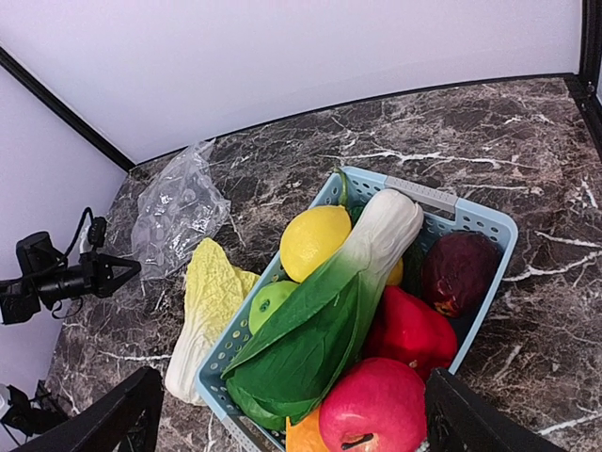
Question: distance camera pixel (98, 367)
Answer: 52.9cm

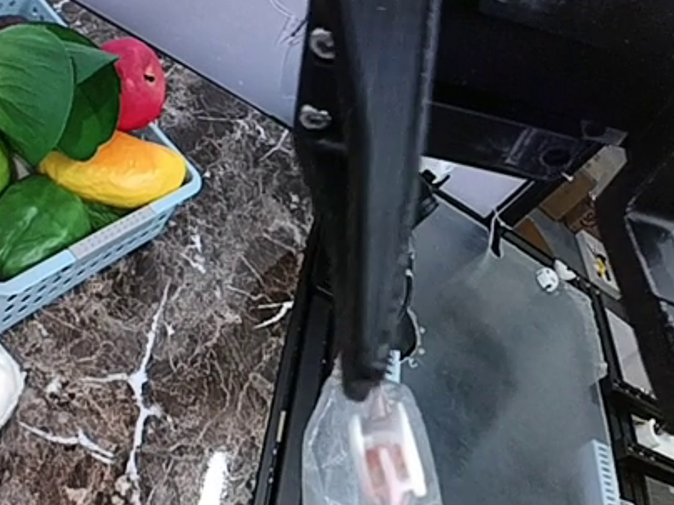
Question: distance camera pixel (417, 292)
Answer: 67.7cm

